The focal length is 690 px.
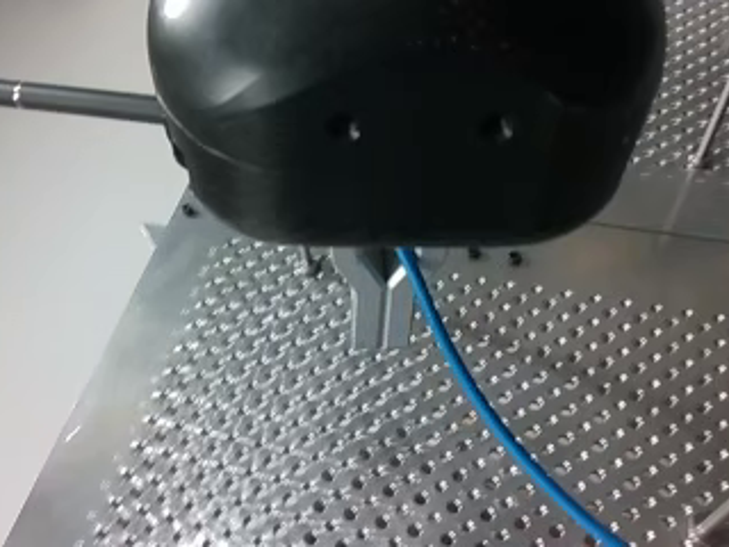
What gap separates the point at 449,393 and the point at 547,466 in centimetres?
7.6

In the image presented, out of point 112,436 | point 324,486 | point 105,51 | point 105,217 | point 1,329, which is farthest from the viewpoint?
point 105,51

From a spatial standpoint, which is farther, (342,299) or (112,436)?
(342,299)

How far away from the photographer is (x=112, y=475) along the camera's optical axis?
1.494 feet

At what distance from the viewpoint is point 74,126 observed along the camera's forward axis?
1700 millimetres

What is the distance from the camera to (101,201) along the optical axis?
1.563 meters

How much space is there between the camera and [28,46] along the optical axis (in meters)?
1.884

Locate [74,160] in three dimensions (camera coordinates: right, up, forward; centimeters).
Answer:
(-69.5, 27.0, 163.7)

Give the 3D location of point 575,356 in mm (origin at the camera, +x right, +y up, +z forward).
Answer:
(144, -57, 481)

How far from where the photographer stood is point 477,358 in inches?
18.97

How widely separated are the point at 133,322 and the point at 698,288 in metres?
0.414

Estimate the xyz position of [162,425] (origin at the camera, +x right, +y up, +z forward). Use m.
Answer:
(-0.140, -0.105, 0.472)

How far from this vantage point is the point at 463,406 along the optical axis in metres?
0.462

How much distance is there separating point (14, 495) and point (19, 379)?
23.5cm

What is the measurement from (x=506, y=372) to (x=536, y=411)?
0.114ft

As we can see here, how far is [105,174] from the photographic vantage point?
5.262ft

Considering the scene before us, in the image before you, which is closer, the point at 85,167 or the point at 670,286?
the point at 670,286

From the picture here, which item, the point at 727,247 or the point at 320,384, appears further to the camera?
the point at 727,247

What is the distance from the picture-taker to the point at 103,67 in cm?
180.4

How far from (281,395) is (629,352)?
239 mm

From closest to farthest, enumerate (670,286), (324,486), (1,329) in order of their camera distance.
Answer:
1. (324,486)
2. (670,286)
3. (1,329)

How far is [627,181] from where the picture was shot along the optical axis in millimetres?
563

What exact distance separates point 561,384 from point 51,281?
127.4 centimetres
